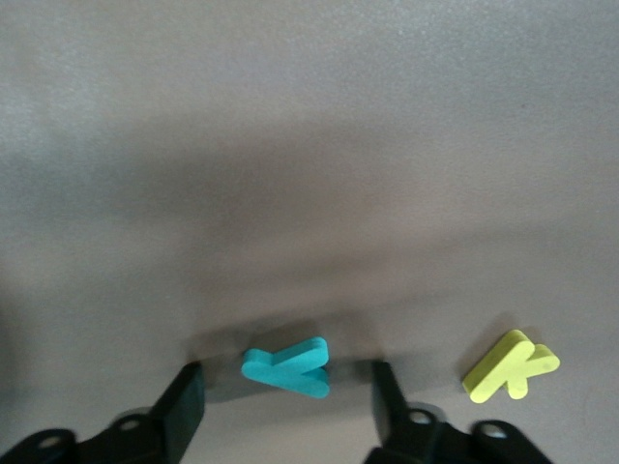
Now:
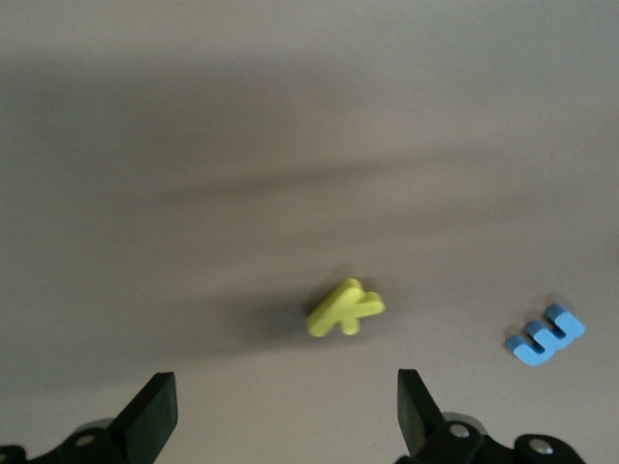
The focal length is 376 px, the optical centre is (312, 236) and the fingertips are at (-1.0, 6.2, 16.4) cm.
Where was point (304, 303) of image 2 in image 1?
[457, 361]
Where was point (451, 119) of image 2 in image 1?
out of view
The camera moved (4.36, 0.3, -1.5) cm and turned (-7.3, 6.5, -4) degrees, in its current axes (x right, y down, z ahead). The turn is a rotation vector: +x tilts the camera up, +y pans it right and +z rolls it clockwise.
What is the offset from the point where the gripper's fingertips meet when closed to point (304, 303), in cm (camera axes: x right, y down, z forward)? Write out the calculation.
Match in image 1: (457, 361)
Lens distortion: small
With the camera's turn undone = (457, 361) rotated by (7.3, -6.5, 4) degrees = (399, 314)
Shift in x = 399 - 304 = 95 px
Pixels from centre = 399 - 312 = 87 px
Depth = (focal length · move right - pixels from centre · move ahead) / shift = (376 · 4.36 - 87 · (-1.5)) / 95 = (1639.36 - (-130.5)) / 95 = 1769.86 / 95 = 18.6 cm
Right of the camera = (x - centre x) · depth / focal length = (304 - 312) · 18.6 / 376 = -0.4 cm
Down from the camera = (y - centre y) · depth / focal length = (303 - 236) · 18.6 / 376 = 3.3 cm
Offset = (right, down, depth) - fingertips = (-0.4, 3.3, 18.6) - (-1.0, 6.2, 16.4) = (0.6, -2.9, 2.2) cm
Is that point where the fingertips would close? no
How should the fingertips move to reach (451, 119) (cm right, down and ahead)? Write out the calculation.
Match in image 1: out of view, so can't triangulate
Estimated depth ≈ 14.5 cm
Right of the camera = (x - centre x) · depth / focal length = (451 - 312) · 14.5 / 376 = 5.4 cm
Down from the camera = (y - centre y) · depth / focal length = (119 - 236) · 14.5 / 376 = -4.5 cm
Offset = (right, down, depth) - fingertips = (5.4, -4.5, 14.5) - (-1.0, 6.2, 16.4) = (6.4, -10.7, -1.9) cm
Is that point where the fingertips would close? no
